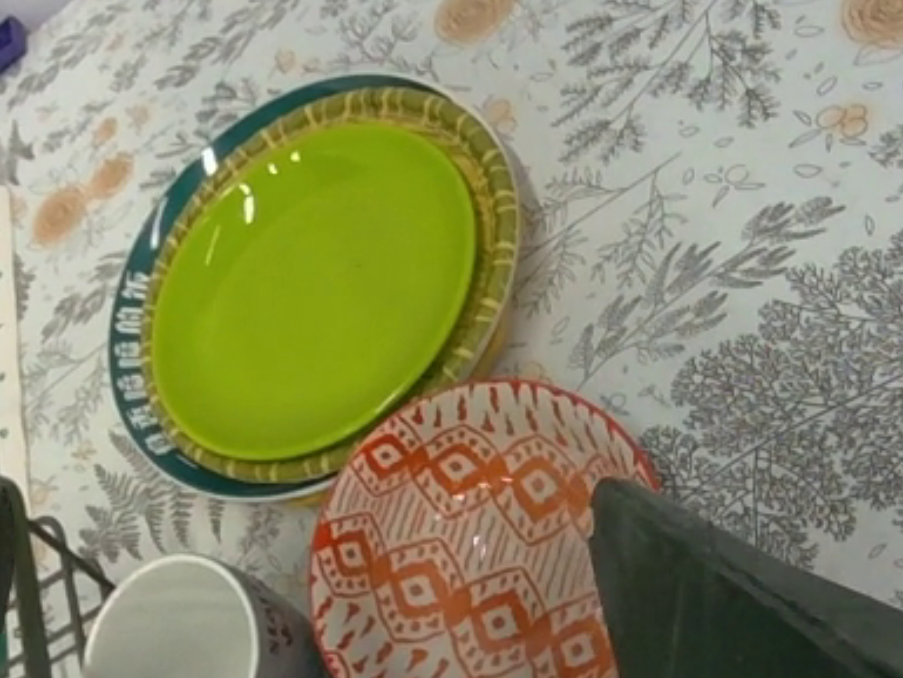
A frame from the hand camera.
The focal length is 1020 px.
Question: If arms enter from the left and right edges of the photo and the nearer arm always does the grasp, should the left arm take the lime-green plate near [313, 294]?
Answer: yes

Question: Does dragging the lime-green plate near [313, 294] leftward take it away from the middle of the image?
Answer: yes

